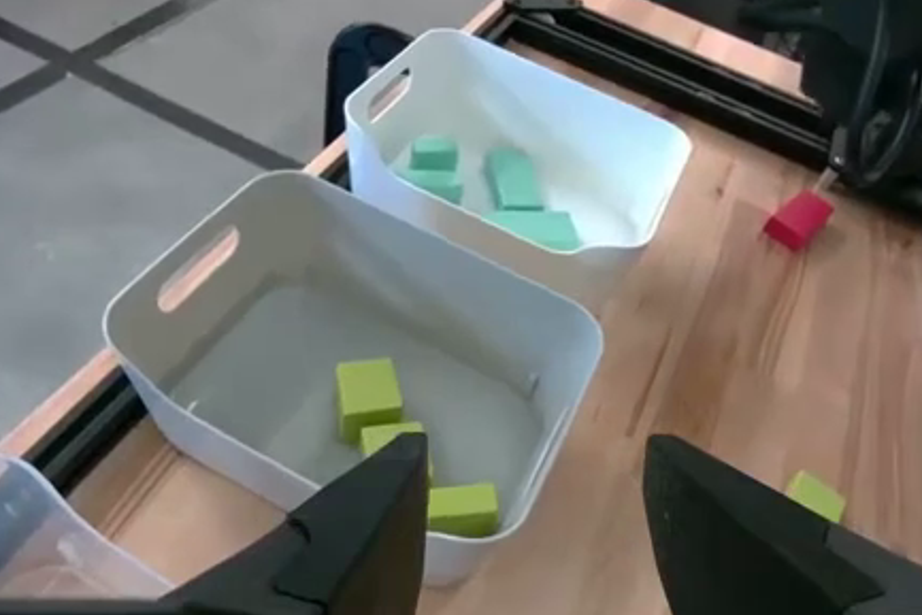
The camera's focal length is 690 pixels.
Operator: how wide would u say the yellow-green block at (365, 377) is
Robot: Around 0.032 meters, I'd say.
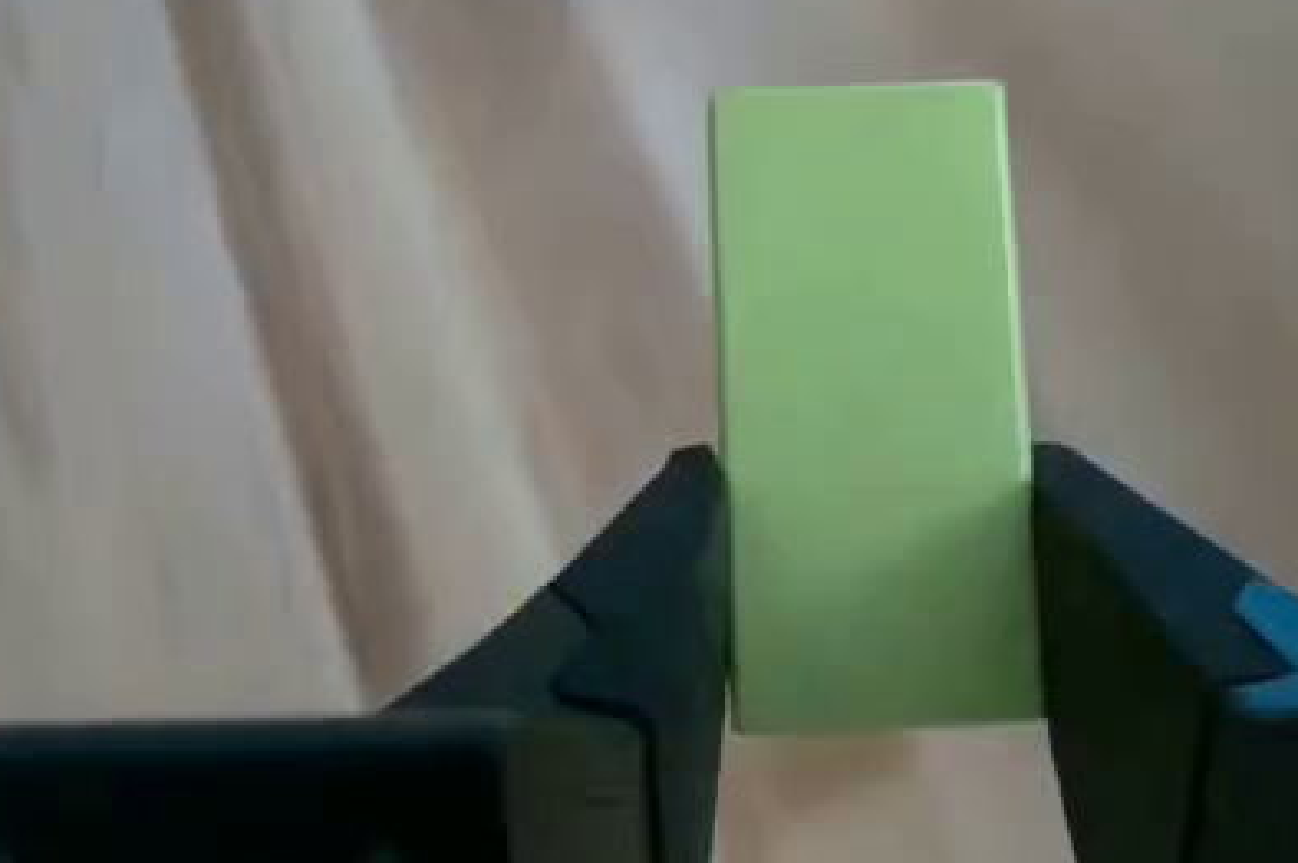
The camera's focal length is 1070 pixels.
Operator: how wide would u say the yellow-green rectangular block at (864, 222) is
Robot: Around 0.029 meters, I'd say.
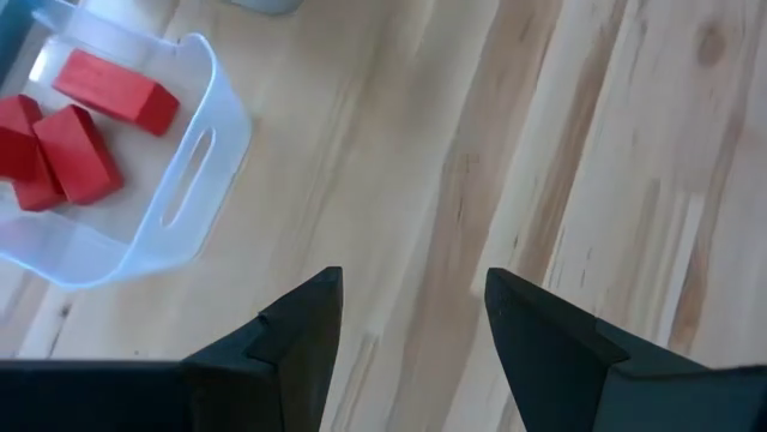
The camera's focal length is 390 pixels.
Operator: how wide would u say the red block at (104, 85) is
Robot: Around 0.031 meters, I'd say.
